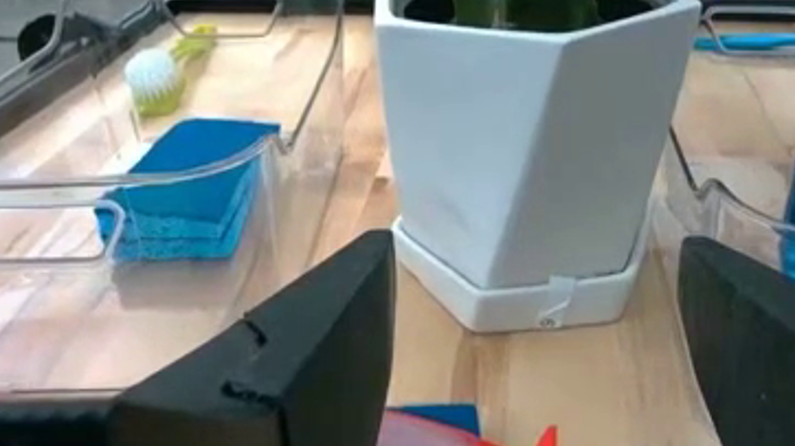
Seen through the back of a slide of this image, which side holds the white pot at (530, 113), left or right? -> left
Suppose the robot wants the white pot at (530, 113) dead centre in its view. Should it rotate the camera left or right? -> right
